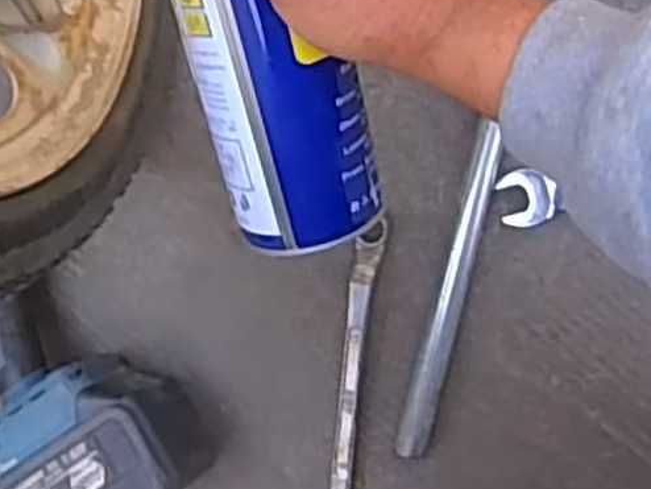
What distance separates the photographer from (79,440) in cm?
60.9

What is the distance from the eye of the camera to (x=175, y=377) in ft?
2.18

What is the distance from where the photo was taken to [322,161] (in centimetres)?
38.1

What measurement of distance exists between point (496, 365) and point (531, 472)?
74 mm

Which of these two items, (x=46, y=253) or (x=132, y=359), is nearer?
(x=46, y=253)

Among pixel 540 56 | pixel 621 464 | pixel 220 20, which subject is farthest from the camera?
pixel 621 464

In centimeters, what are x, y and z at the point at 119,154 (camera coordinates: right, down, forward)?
(-11.7, -5.3, 55.6)

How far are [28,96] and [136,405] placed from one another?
202mm

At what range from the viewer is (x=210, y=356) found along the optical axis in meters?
0.66

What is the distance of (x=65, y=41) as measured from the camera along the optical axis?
54.3cm

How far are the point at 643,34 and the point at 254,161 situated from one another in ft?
0.55

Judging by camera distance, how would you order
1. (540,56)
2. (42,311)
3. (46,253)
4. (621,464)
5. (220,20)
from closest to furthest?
(540,56) → (220,20) → (46,253) → (621,464) → (42,311)

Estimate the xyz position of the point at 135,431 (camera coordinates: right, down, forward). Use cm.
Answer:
(-11.1, 11.0, 59.8)

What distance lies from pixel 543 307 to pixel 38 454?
1.063ft

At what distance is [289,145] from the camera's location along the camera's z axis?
0.38 metres

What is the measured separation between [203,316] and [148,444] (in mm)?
94

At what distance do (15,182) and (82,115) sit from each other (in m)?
0.08

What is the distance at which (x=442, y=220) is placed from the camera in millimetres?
614

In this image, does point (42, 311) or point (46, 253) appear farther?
point (42, 311)

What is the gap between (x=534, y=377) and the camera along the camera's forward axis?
24.05 inches

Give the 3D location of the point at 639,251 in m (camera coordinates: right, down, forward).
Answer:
(0.103, 0.003, 0.298)

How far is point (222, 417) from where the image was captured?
660mm
